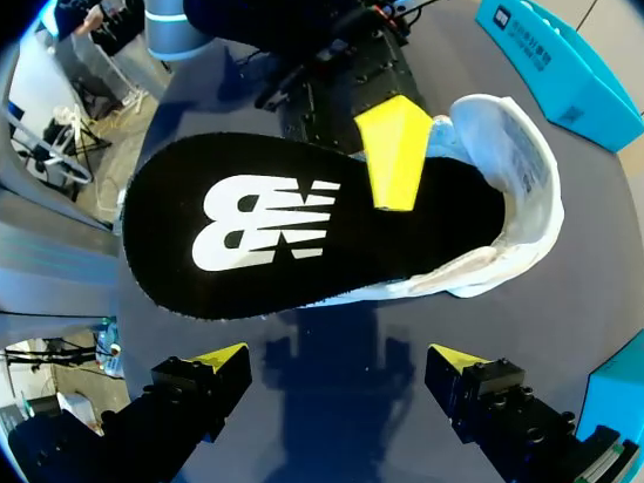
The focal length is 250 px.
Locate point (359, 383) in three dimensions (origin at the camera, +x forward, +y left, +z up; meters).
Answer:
(0.191, -0.032, -0.126)

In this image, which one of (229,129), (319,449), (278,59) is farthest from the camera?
(229,129)

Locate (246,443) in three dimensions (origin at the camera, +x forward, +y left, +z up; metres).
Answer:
(0.183, 0.083, -0.206)

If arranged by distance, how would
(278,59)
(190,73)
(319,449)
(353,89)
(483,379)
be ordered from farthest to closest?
1. (190,73)
2. (319,449)
3. (278,59)
4. (353,89)
5. (483,379)

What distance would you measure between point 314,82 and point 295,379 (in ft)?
0.742

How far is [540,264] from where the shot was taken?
0.645 feet

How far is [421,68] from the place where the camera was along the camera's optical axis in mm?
271

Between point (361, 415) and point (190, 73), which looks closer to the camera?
point (361, 415)

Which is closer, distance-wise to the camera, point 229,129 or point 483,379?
point 483,379

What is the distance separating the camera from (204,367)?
0.073 metres

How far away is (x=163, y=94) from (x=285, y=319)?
424 mm

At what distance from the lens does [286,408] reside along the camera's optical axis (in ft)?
0.626

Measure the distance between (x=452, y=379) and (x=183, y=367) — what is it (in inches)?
4.12

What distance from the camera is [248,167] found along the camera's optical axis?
6.4 cm

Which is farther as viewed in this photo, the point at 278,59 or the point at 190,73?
the point at 190,73

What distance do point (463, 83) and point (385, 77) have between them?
1.009 feet

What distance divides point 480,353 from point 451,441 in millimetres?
102

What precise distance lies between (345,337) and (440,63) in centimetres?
39.9

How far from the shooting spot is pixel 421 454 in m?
0.165

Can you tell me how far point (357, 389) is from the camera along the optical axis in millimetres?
190

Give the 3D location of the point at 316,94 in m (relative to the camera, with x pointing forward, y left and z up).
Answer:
(0.113, 0.004, 0.077)

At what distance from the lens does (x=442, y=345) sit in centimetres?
19.2

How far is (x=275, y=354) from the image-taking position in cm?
20.4
